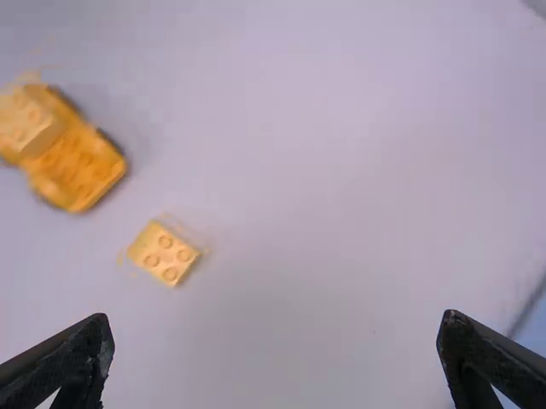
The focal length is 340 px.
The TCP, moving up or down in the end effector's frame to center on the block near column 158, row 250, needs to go 55 mm down.
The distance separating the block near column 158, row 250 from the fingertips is 159 mm.
